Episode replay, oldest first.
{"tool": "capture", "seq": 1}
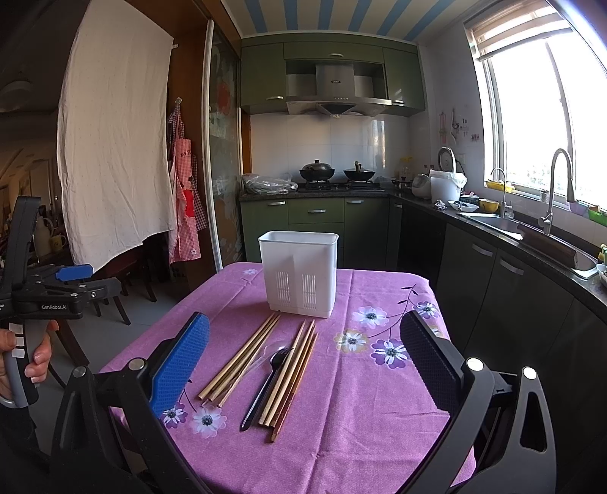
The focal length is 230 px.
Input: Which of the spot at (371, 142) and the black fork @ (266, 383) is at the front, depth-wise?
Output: The black fork @ (266, 383).
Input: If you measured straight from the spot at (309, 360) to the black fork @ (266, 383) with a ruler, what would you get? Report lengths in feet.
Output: 0.3 ft.
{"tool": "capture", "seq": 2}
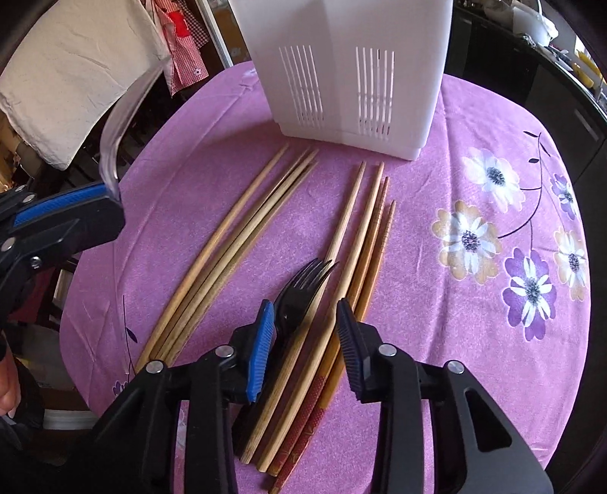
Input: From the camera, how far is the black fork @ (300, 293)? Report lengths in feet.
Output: 0.5 ft.
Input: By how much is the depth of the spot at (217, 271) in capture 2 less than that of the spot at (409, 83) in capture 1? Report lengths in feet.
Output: 4.8 ft.
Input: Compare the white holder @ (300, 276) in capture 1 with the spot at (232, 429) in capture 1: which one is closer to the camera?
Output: The spot at (232, 429) in capture 1.
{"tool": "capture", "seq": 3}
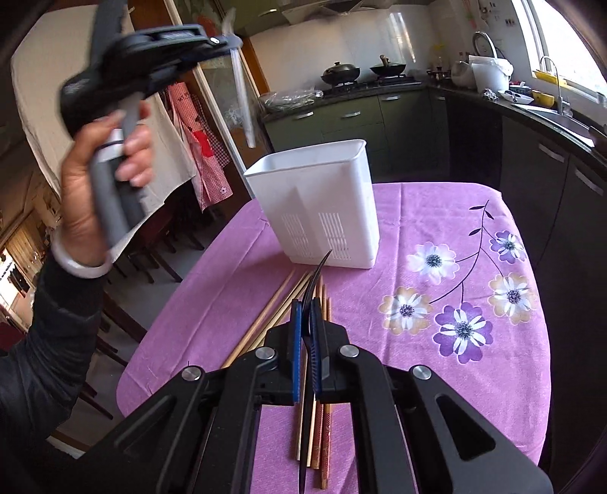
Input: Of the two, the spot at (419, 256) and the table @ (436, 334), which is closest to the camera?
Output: The table @ (436, 334).
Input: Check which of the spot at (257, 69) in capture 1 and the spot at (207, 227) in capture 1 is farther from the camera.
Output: The spot at (257, 69) in capture 1.
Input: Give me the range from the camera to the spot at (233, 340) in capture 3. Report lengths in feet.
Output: 0.9 ft.
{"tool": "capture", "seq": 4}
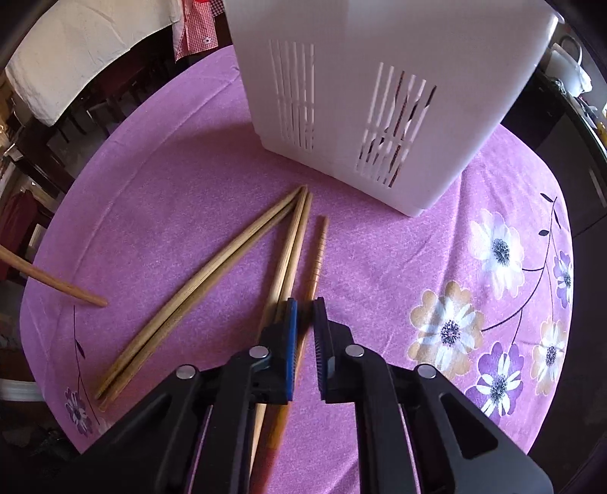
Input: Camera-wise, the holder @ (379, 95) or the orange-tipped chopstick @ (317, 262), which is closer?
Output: The holder.
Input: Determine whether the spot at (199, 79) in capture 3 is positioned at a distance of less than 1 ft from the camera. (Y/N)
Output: N.
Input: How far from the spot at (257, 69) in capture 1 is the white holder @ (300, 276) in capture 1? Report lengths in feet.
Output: 6.9 ft.
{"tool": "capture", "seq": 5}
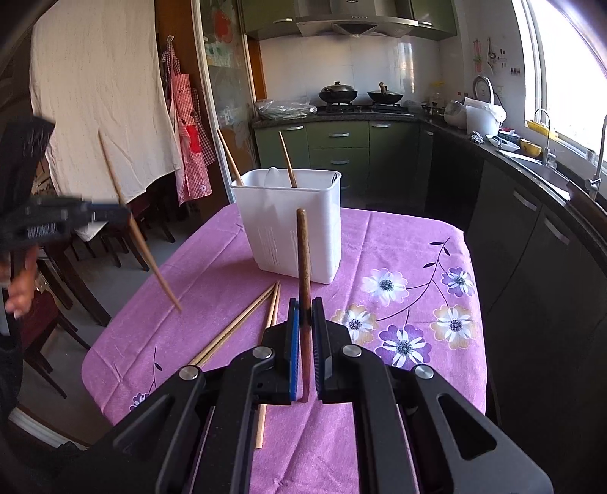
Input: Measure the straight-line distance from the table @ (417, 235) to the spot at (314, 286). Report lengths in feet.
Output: 0.8 ft.
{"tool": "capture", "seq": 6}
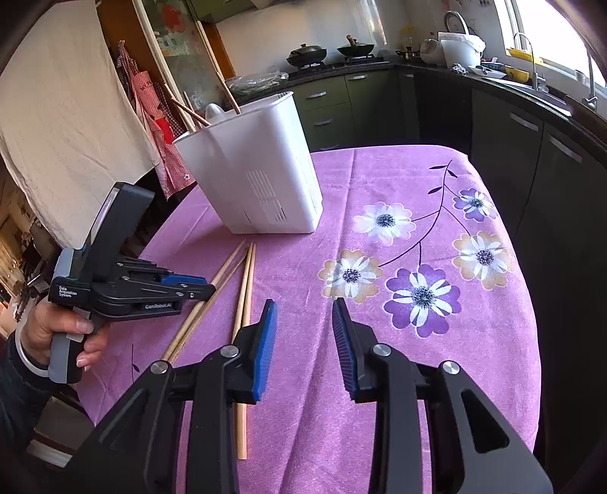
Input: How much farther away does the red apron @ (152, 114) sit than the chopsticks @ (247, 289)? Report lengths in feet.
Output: 2.1 ft.
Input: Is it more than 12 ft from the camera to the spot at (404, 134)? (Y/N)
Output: N.
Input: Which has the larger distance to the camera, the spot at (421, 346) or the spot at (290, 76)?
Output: The spot at (290, 76).
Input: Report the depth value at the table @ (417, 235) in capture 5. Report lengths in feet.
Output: 1.4 ft.
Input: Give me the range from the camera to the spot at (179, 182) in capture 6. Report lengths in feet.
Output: 3.8 ft.
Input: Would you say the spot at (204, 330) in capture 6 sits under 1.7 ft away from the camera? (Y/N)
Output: Y.
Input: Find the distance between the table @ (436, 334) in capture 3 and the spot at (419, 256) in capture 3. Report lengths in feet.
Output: 0.4 ft.
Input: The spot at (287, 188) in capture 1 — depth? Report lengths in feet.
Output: 6.5 ft.
